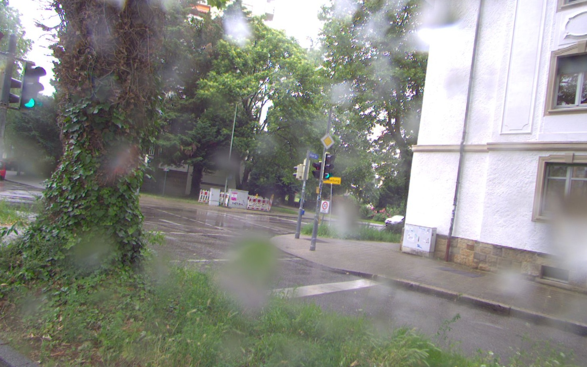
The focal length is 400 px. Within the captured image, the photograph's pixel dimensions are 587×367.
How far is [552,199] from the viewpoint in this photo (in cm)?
1119

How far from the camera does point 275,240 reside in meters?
15.2

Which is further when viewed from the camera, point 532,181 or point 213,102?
point 213,102

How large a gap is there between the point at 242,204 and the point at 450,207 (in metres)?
22.7

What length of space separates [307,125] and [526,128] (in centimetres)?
2486

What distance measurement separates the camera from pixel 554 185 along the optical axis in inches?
442

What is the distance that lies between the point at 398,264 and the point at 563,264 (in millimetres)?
4399

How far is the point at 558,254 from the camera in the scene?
34.1 ft

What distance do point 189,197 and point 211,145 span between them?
7394 mm

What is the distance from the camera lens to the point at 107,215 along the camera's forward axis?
4.34 meters

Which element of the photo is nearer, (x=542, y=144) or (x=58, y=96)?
(x=542, y=144)

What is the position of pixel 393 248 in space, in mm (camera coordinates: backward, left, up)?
(-15204, -3915, -2459)

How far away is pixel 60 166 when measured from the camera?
42.2m

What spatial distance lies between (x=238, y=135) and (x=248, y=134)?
0.90 m

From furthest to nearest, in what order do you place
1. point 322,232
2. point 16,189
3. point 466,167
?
point 322,232 → point 466,167 → point 16,189

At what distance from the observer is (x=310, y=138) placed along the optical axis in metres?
38.4

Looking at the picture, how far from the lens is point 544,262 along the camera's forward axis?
34.7 ft

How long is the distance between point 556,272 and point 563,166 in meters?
2.85

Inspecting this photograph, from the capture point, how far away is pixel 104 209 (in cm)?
435

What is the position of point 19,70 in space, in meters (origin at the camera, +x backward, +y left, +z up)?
(-7.17, 4.69, 1.86)

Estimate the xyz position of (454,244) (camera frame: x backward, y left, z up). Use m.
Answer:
(-12.97, -5.41, -1.98)

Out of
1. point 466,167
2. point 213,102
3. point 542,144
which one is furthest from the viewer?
point 213,102

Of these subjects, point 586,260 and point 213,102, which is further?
point 213,102
